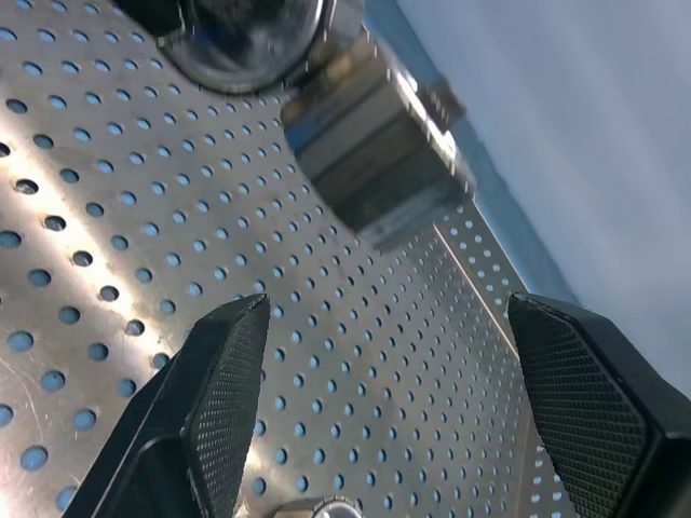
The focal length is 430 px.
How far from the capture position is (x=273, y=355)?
20.5 cm

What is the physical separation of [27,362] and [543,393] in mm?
147

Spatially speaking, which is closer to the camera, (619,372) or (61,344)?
(619,372)

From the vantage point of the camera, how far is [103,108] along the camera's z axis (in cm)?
19.2

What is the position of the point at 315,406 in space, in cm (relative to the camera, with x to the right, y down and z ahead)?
(-1.3, 7.6, 21.4)

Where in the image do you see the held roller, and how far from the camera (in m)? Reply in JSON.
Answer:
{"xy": [373, 158], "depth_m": 0.087}

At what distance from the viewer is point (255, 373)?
9.6cm

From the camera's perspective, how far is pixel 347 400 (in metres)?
0.229

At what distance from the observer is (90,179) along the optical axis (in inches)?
6.81

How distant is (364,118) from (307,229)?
18.5 cm

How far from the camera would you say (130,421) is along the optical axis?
0.202ft

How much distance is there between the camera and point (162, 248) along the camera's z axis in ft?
0.604

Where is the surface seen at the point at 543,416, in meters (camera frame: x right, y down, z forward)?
(0.041, 0.033, 0.087)

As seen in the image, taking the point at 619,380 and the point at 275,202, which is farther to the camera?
the point at 275,202

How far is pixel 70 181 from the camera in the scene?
6.63 inches

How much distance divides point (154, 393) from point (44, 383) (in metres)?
0.095

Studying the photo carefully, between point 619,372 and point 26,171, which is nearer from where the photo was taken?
point 619,372

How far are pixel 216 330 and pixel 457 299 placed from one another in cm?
32.9
